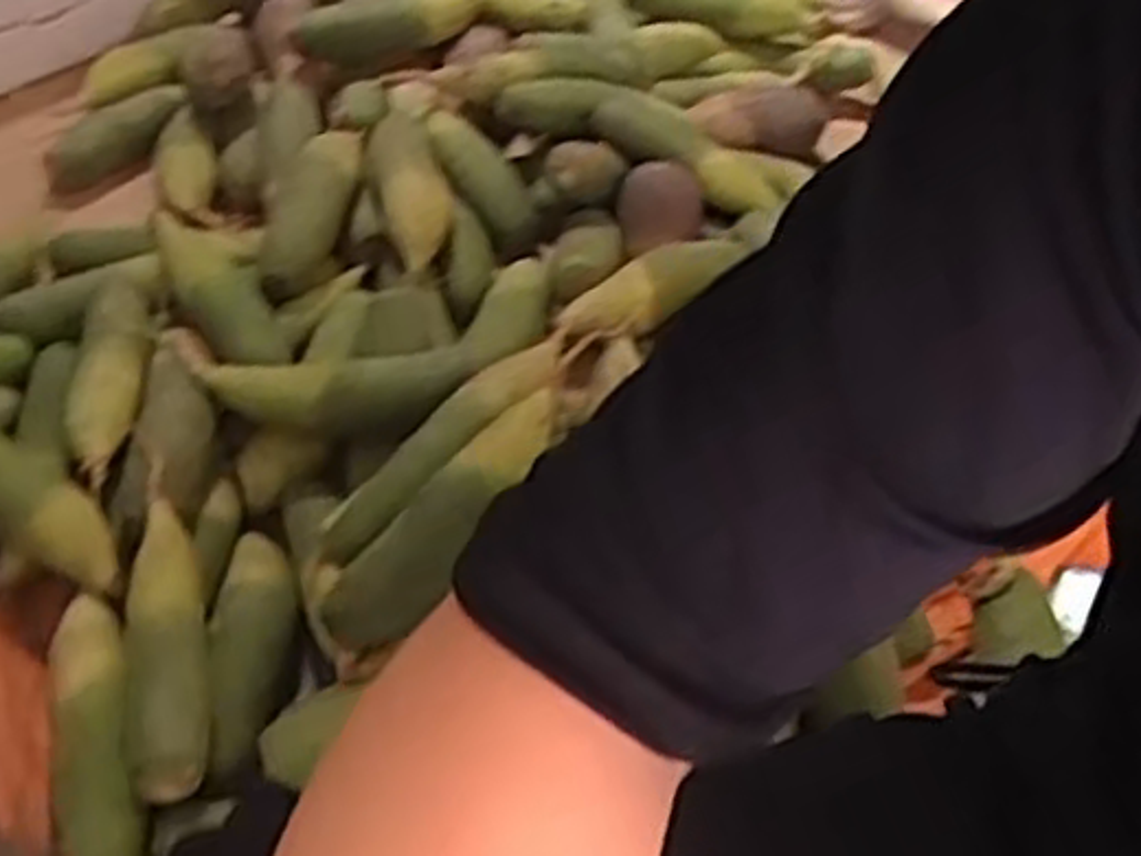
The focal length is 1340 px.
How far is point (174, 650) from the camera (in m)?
0.797
